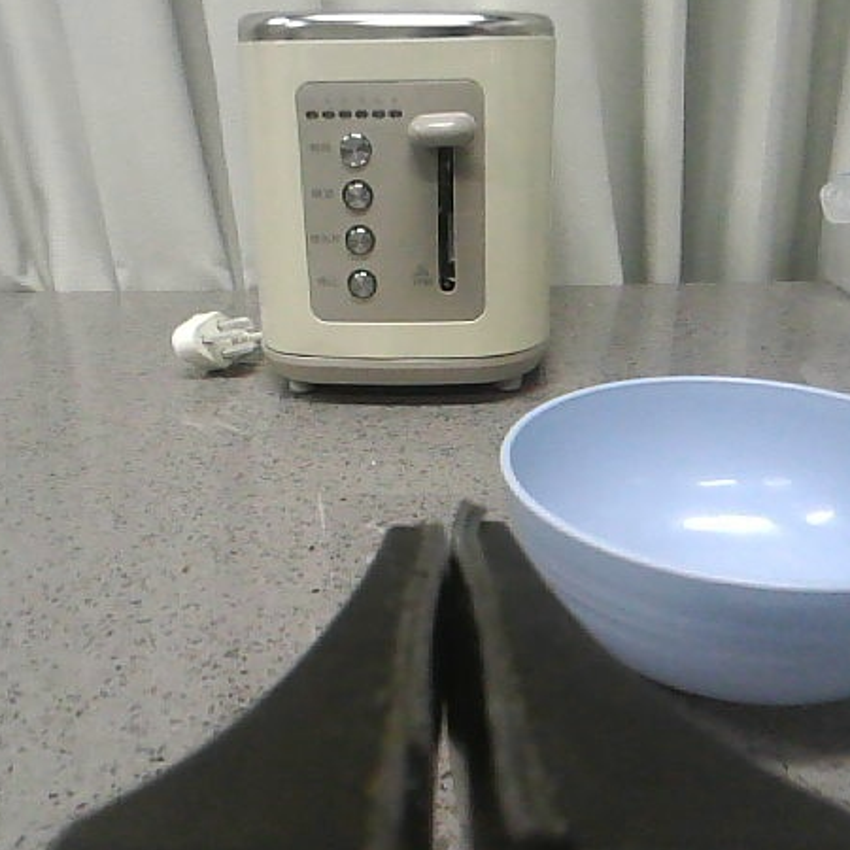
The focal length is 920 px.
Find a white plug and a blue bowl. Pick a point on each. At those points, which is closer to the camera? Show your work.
White plug: at (210, 340), depth ≈ 49.2 cm
Blue bowl: at (765, 543), depth ≈ 30.5 cm
Comparison: 30.5 < 49.2
Closer to the camera: blue bowl
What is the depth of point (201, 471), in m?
0.390
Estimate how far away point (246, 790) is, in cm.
6.3
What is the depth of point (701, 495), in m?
0.316
